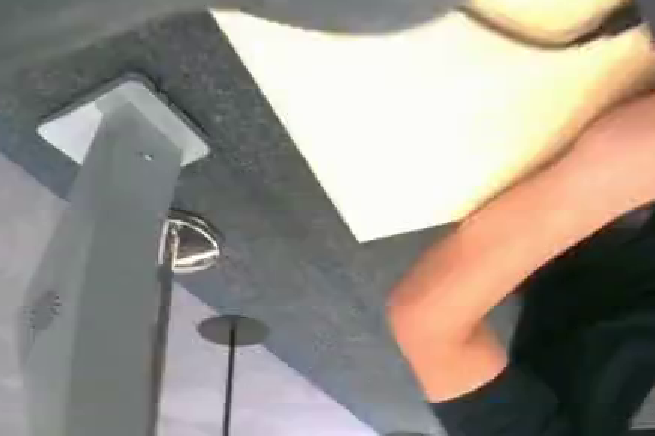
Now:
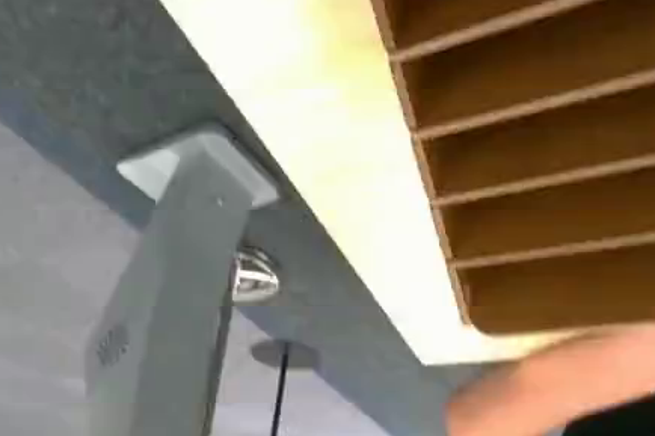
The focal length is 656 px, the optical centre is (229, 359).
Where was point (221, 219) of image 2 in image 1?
[150, 176]
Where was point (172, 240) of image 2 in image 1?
[99, 195]
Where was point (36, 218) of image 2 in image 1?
out of view
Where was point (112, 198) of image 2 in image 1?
[33, 164]
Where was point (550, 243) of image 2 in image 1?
out of view
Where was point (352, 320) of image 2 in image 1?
[295, 286]
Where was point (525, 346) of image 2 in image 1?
[464, 197]
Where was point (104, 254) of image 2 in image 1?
[35, 233]
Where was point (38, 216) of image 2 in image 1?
out of view
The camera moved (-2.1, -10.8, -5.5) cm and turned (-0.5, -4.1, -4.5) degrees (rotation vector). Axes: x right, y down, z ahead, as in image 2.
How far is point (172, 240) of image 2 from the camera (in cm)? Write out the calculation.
Same point in image 1: (99, 195)
Lens distortion: small
Without the rotation = (99, 195) rotated by (0.5, 4.1, 4.5) degrees = (160, 183)
Parallax in y = 183 - 240 = -57 px
Pixels from centre = 183 - 359 = -176 px
Depth = (focal length * move down - pixels from centre * move ahead) / parallax = (656 * (-10.8) - (-176) * (-5.5)) / (-57) = (-7084.8 - 968) / (-57) = -8052.8 / (-57) = 141.3 cm
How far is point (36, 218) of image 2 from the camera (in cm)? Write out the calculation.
Same point in image 1: out of view, so can't triangulate
Depth: about 199.6 cm
